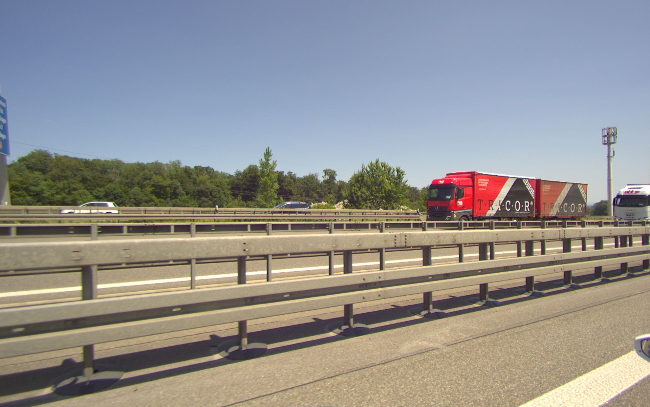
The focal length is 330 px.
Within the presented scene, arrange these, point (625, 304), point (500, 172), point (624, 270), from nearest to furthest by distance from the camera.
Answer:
point (625, 304)
point (624, 270)
point (500, 172)

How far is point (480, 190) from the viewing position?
24752 millimetres

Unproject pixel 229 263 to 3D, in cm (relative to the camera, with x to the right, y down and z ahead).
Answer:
(-100, 56, 337)

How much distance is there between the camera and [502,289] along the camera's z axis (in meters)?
6.13

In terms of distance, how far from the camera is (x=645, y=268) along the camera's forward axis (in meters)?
8.45

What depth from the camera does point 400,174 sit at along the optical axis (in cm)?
4843

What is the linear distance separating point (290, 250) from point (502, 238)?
12.3ft

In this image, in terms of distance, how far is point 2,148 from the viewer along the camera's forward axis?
27.8 m

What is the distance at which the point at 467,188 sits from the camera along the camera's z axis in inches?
947

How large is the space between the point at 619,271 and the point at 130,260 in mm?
10053

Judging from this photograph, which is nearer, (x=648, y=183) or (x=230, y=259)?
(x=230, y=259)

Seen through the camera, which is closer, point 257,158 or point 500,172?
point 500,172

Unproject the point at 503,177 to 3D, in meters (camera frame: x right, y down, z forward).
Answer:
(13.74, -2.13, 26.06)

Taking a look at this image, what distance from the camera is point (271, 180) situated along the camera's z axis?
7690 centimetres

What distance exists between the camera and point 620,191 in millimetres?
31778

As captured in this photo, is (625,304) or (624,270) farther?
(624,270)

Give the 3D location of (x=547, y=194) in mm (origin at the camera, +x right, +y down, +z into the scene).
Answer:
(19251, -929, 29181)

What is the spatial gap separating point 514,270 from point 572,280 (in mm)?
2692

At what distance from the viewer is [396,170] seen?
48.3 meters

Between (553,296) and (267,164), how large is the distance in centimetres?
7343

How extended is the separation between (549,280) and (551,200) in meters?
27.6

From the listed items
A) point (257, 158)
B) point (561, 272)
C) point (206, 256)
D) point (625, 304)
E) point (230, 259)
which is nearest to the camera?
point (206, 256)

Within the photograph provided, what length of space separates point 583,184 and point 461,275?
3595 centimetres
